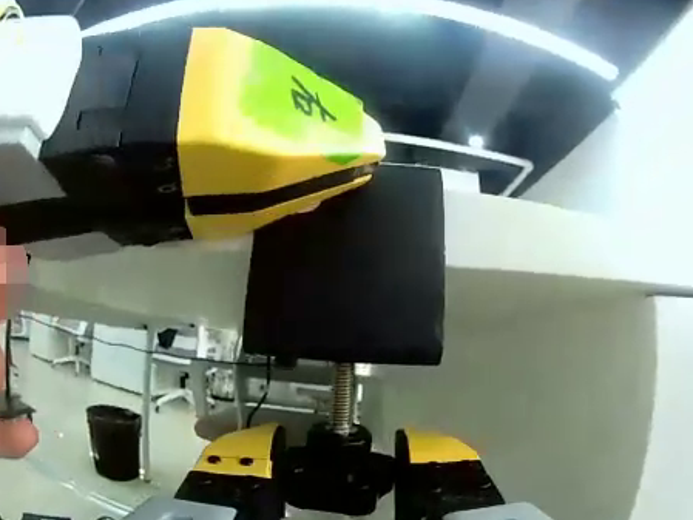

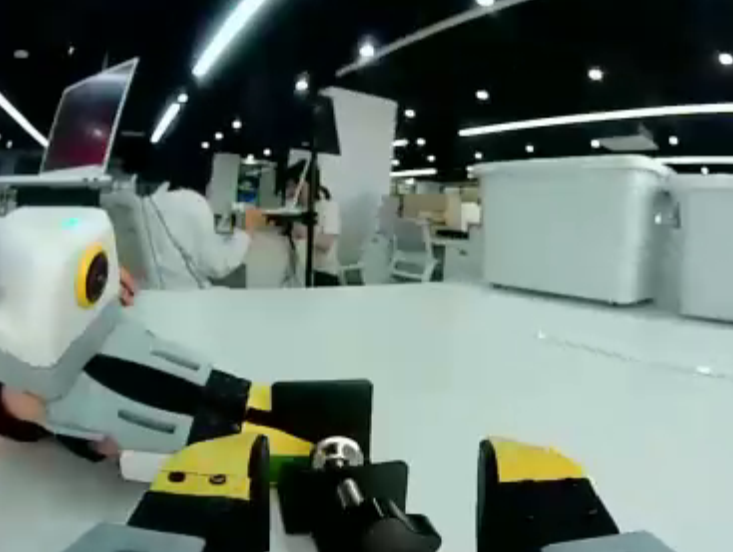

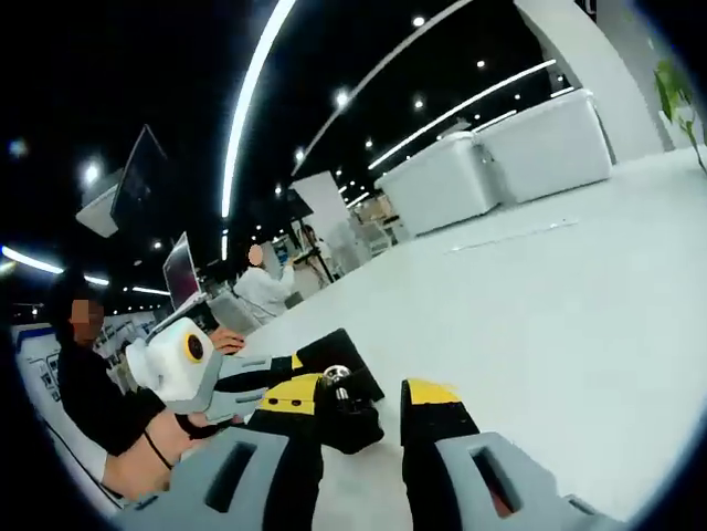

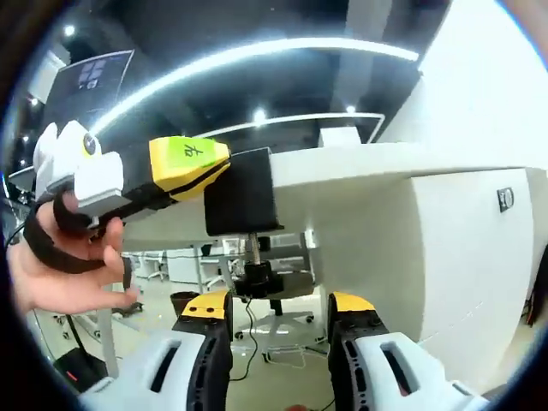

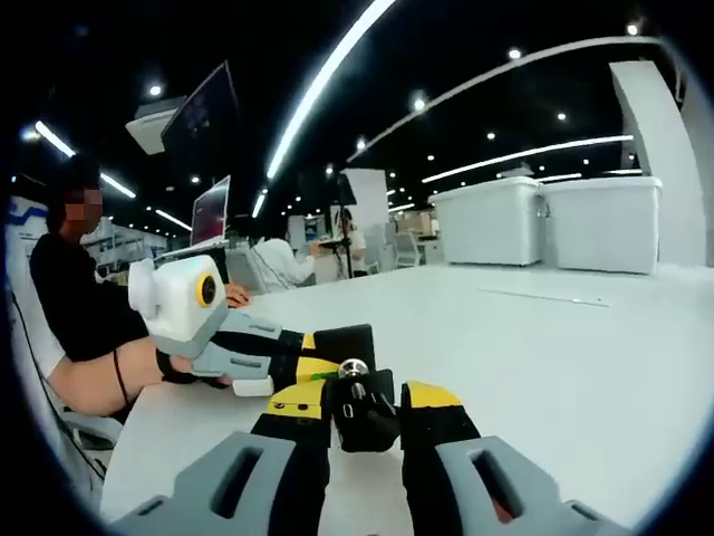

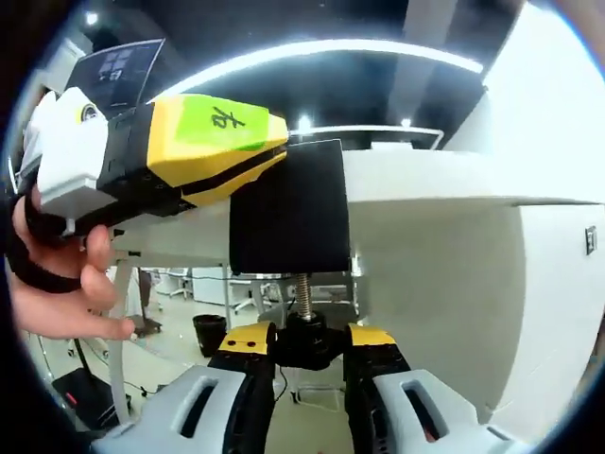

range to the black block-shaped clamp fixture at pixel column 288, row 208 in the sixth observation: 75 mm
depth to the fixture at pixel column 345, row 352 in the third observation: 195 mm
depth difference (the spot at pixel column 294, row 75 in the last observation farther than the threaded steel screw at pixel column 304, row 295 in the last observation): 1930 mm
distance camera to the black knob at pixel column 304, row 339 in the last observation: 85 mm
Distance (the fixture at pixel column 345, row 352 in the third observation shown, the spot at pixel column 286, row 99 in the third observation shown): 3354 mm
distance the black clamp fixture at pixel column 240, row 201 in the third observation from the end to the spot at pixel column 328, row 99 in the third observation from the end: 3284 mm
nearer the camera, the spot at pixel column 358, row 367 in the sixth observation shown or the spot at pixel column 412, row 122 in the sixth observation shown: the spot at pixel column 358, row 367 in the sixth observation shown
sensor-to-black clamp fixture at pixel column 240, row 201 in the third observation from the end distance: 111 mm
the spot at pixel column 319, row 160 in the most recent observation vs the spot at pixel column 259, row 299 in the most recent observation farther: the spot at pixel column 259, row 299 in the most recent observation
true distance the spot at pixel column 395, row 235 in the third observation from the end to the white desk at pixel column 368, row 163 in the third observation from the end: 82 mm
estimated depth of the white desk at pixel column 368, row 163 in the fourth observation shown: 112 mm
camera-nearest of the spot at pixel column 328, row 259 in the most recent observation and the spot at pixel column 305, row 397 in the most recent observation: the spot at pixel column 328, row 259 in the most recent observation
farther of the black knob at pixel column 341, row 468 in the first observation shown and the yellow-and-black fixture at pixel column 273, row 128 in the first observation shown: the black knob
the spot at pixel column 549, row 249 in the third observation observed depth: 238 mm
